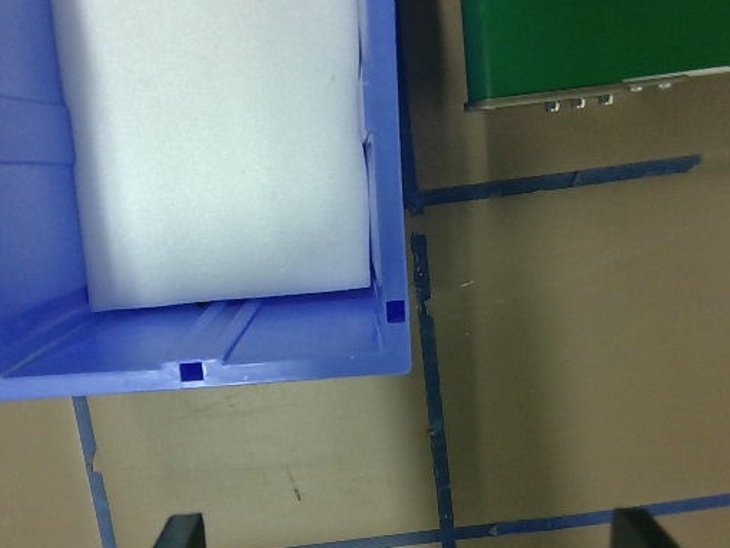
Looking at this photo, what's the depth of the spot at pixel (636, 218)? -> The spot at pixel (636, 218) has a depth from the camera of 43.1 centimeters.
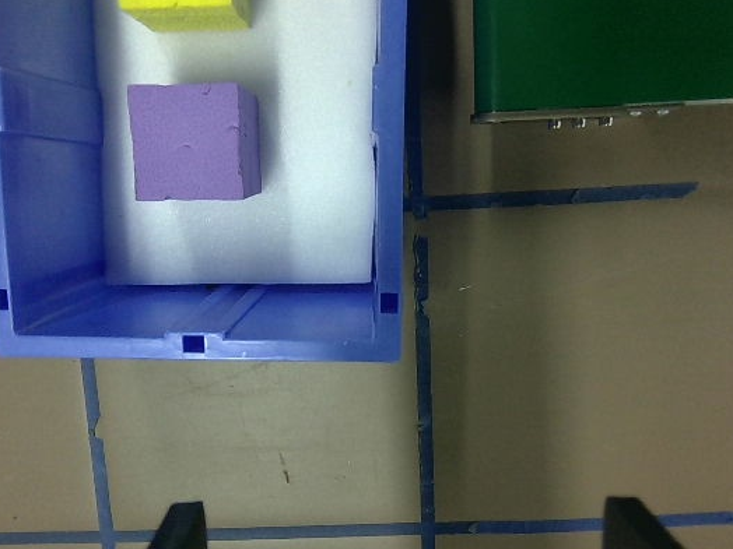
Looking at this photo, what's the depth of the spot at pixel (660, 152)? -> The spot at pixel (660, 152) has a depth from the camera of 43.0 centimeters.
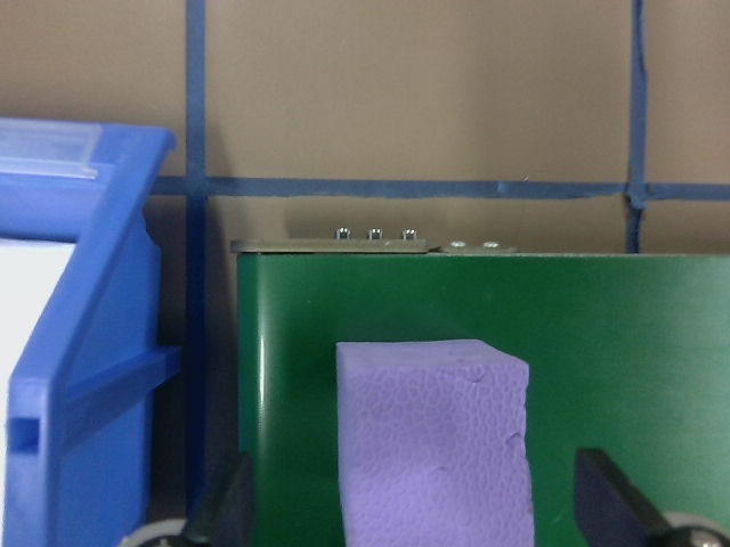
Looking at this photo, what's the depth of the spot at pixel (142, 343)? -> The spot at pixel (142, 343) has a depth from the camera of 24.6 centimeters.
